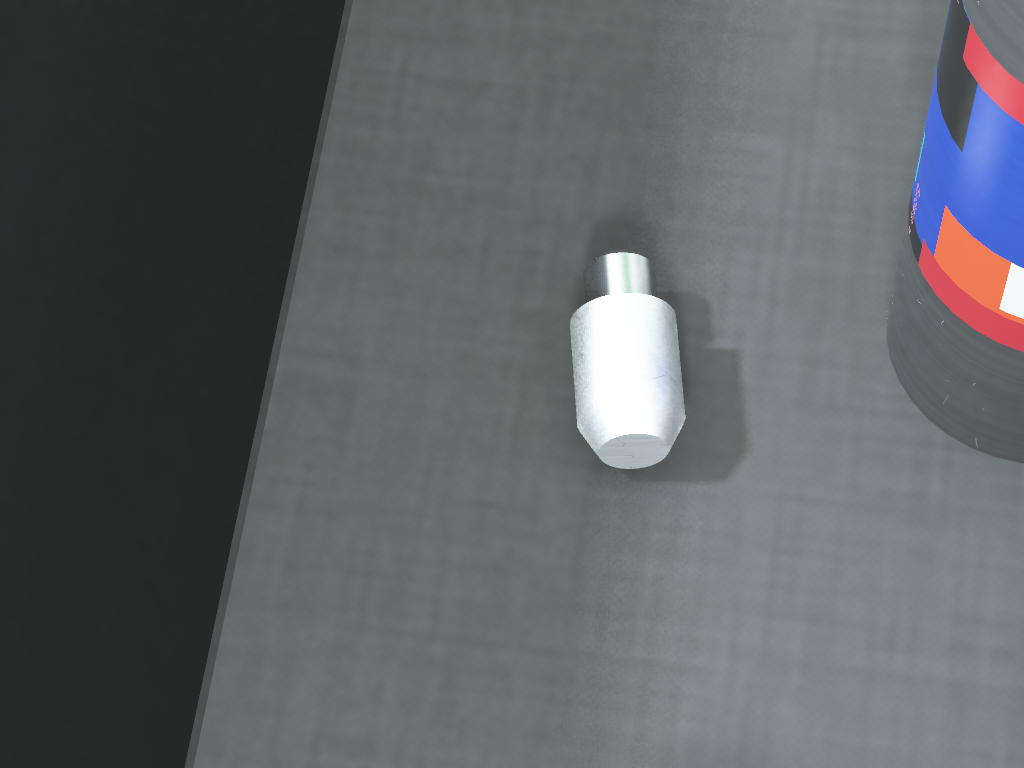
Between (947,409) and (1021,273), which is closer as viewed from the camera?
(1021,273)

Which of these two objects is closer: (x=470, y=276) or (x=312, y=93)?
(x=470, y=276)

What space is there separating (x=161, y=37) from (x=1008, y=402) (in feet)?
0.88

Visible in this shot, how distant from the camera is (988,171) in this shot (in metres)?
0.54

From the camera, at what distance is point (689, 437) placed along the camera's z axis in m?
0.61

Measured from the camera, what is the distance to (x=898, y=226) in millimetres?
637

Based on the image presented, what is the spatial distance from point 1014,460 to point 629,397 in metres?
0.08

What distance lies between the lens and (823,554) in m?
0.60

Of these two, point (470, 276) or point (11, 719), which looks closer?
point (470, 276)

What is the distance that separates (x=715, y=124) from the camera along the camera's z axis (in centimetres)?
65.0

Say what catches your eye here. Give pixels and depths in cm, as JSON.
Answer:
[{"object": "plug", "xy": [626, 363], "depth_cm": 59.4}]

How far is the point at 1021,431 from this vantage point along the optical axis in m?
0.60

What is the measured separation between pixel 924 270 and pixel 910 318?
1.9 centimetres

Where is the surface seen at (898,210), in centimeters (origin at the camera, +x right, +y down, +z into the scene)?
(8.1, -3.6, 63.9)

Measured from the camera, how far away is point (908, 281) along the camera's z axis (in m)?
0.59

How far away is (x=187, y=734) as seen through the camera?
36.90 inches

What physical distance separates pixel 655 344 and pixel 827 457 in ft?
0.14

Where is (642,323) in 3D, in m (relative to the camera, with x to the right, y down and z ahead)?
(0.026, -0.012, 0.600)
